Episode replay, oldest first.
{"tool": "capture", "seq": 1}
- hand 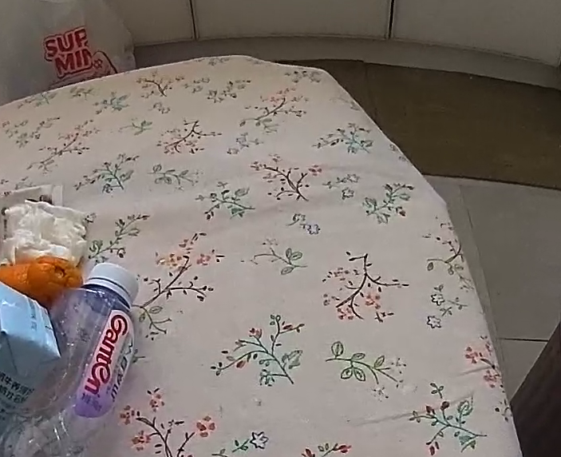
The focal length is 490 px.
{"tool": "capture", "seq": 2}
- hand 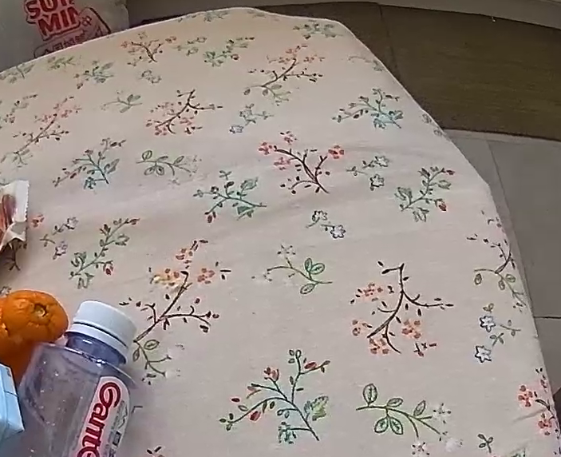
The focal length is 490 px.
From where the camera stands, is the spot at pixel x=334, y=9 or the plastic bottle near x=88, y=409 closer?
That's the plastic bottle near x=88, y=409.
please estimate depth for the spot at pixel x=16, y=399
Estimated at 0.179 m.
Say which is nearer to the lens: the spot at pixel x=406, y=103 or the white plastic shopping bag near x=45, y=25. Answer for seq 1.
Looks like the white plastic shopping bag near x=45, y=25.
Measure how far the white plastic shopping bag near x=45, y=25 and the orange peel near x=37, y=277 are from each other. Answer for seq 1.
Estimated: 0.698 m.
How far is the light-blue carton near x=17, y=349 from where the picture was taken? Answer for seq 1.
About 0.194 m from the camera.
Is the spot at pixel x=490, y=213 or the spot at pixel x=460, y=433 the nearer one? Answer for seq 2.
the spot at pixel x=460, y=433
